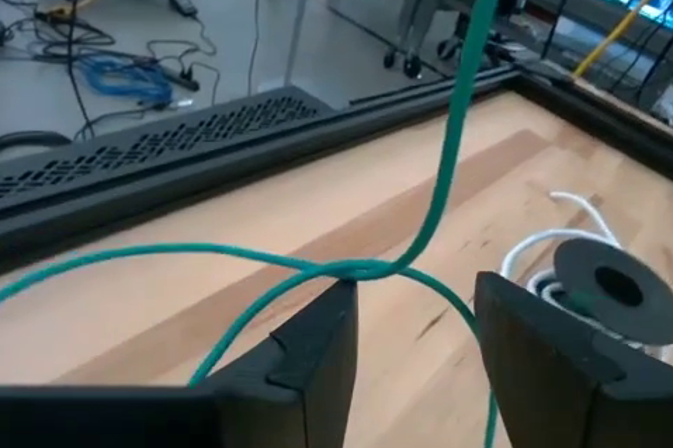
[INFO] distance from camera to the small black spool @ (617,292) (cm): 23.0
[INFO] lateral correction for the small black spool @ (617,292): right
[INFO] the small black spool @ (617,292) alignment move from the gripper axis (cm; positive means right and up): 11.4, -5.8
